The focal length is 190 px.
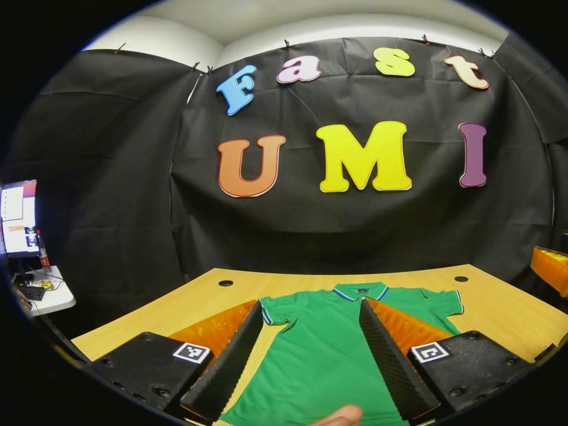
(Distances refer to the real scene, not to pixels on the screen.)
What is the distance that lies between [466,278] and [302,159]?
755 mm

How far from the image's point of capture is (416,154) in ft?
1.667

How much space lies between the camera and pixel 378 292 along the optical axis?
1.415ft

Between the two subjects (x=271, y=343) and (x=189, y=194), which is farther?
(x=189, y=194)

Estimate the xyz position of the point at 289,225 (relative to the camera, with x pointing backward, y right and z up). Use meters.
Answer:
(-0.684, 0.018, -0.050)

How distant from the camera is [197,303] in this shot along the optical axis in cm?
45.3

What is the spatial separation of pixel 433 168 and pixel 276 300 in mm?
696

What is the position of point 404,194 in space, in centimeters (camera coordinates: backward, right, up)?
(-54.2, 40.1, 7.4)

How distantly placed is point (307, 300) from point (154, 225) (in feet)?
2.422

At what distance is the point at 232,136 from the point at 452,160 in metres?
0.880

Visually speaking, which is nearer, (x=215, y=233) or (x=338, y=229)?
(x=338, y=229)

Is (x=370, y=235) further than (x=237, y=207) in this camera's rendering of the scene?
No

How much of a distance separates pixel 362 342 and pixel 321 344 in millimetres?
80

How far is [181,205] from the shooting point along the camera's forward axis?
813mm

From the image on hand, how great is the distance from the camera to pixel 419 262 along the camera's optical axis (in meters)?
0.550

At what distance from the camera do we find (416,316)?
0.929ft

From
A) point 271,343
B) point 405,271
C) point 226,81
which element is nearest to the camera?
point 271,343

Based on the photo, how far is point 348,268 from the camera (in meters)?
0.644

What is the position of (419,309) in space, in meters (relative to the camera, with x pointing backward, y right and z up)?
(-0.304, 0.306, -0.260)

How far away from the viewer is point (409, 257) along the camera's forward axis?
0.563 metres

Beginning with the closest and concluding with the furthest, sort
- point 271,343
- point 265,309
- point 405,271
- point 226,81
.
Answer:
point 271,343 < point 265,309 < point 405,271 < point 226,81

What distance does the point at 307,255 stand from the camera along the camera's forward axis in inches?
27.10

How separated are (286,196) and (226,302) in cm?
45.2
